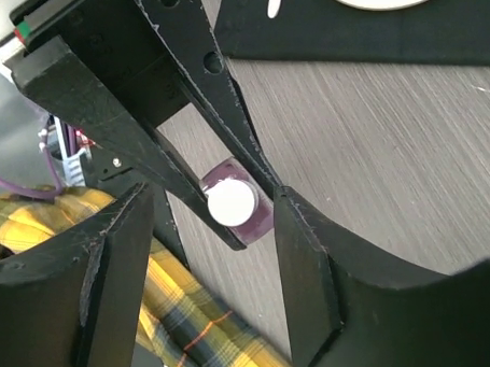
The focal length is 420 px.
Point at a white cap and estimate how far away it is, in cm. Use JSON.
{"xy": [233, 198], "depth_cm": 16.3}
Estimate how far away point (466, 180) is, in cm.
42.3
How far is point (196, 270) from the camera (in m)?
0.47
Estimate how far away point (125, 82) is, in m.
0.18
